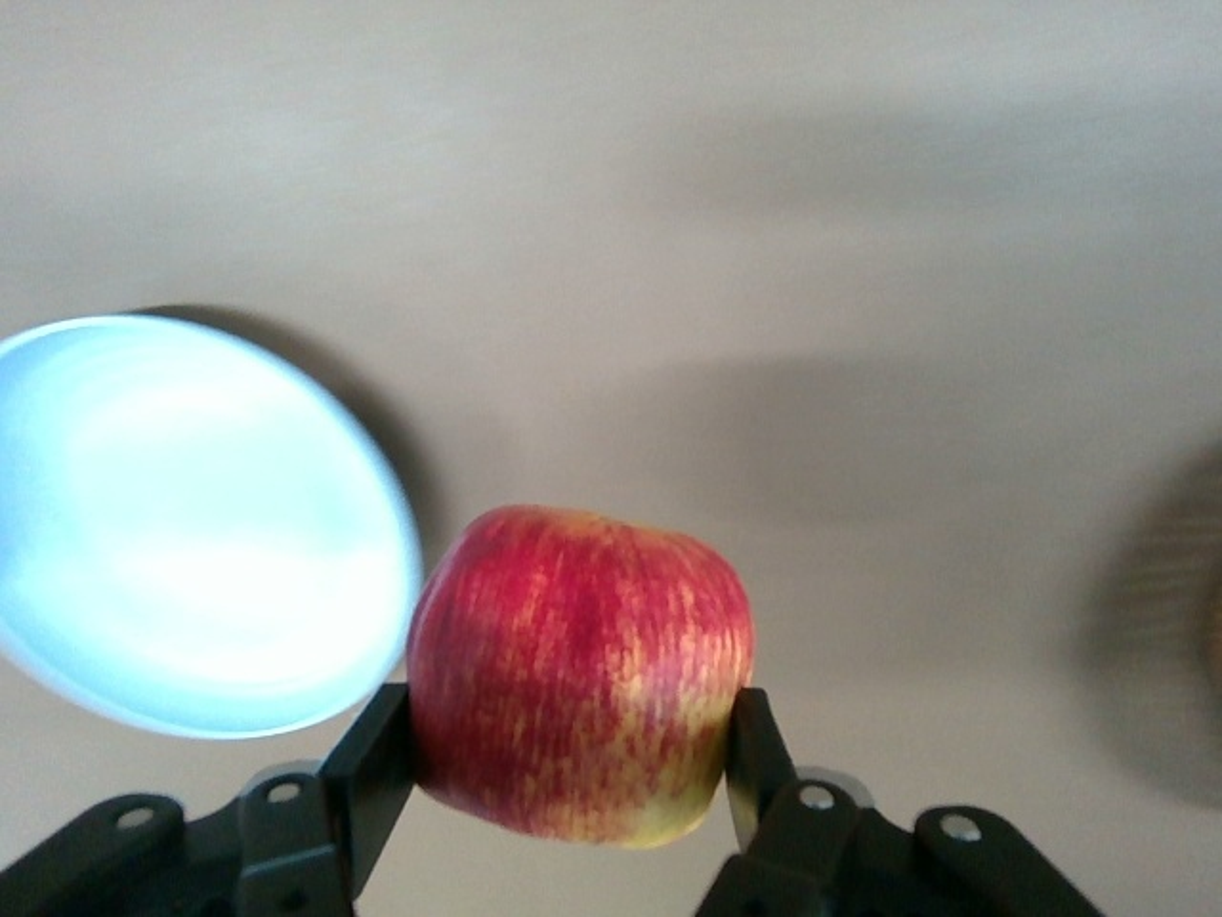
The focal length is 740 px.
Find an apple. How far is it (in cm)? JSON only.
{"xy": [581, 673], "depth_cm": 12.4}
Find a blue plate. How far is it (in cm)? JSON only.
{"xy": [182, 524], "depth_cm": 32.3}
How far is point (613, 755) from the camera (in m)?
0.123
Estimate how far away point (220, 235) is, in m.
0.280
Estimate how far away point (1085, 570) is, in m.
0.331
